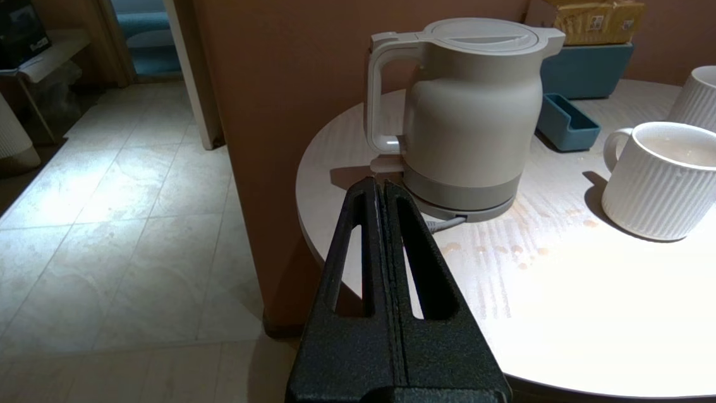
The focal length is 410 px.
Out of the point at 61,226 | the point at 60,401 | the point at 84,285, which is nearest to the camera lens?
the point at 60,401

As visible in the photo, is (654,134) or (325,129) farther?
(325,129)

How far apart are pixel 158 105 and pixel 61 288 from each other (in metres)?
1.26

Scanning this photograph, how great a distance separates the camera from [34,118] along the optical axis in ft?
5.93

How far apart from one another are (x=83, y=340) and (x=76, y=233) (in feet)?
1.57

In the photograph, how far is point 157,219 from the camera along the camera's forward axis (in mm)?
1484

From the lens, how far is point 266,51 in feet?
2.28

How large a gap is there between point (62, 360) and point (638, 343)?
51.98 inches

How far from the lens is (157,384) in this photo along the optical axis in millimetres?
1024

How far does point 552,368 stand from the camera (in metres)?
0.32

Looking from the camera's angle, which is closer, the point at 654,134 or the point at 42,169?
the point at 654,134

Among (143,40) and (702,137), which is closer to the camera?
(702,137)

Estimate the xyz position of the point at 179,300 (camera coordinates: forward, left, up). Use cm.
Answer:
(121.5, 55.1, -30.3)

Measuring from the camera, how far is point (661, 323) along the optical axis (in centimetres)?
35.9

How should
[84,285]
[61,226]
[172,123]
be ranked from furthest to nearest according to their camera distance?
[172,123]
[61,226]
[84,285]

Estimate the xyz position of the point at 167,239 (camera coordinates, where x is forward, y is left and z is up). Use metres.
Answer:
(1.406, 0.679, -0.133)

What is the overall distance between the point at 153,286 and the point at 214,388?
41.7 cm

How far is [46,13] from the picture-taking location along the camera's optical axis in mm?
2019

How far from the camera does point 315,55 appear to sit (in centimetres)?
71.3

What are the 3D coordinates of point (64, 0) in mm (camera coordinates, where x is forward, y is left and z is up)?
(1995, 1488, 1018)

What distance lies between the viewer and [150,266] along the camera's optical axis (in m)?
1.31

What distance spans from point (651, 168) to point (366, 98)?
293 mm

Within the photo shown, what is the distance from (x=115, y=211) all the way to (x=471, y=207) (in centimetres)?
149.6
